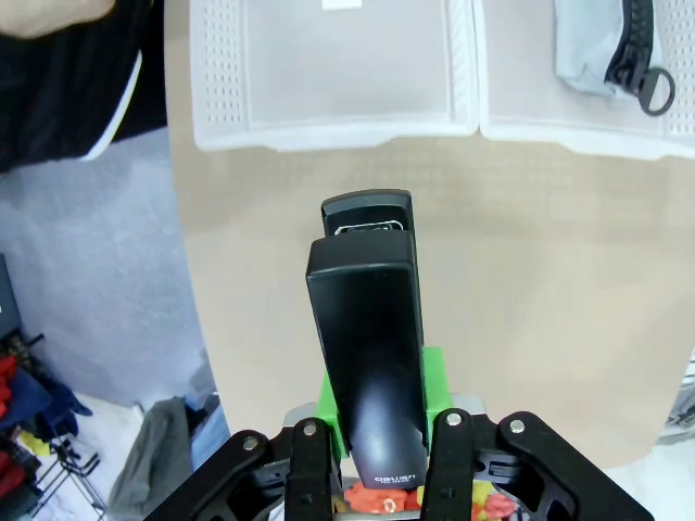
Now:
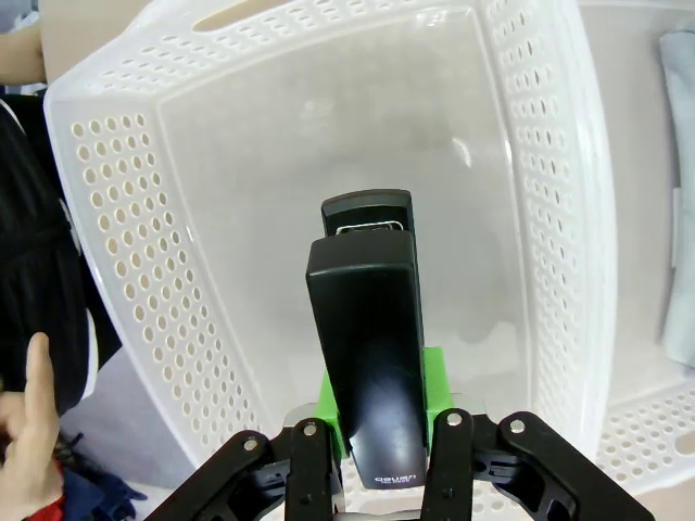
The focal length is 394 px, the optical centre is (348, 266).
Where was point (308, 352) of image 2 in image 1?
[293, 35]
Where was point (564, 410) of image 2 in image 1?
[462, 49]
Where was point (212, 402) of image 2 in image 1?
[219, 38]
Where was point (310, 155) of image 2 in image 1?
out of view
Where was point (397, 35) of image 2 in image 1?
out of view
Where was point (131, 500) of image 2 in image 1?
[76, 415]
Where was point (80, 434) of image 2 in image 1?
[41, 336]
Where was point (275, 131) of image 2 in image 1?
out of view
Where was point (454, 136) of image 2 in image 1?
out of view
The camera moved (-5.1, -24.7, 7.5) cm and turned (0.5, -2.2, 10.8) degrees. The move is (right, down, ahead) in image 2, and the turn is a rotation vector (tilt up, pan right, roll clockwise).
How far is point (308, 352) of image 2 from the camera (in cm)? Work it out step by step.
Same point in image 1: (293, 35)
Lens distortion: too large to triangulate
Depth by eye ≈ 24.1 cm
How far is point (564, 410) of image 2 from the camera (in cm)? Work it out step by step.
Same point in image 1: (462, 49)
Lens distortion: too large to triangulate
Depth by eye ≈ 17.6 cm
